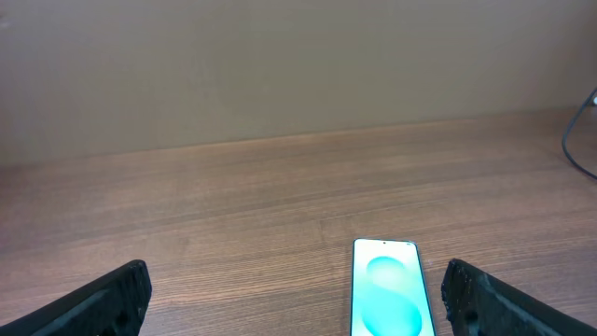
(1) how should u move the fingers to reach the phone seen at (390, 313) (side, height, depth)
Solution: Right by 8.0 cm; down by 15.7 cm; forward by 11.0 cm.
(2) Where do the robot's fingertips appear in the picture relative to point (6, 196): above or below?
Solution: Below.
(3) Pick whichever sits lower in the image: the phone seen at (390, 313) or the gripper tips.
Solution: The phone seen at (390, 313).
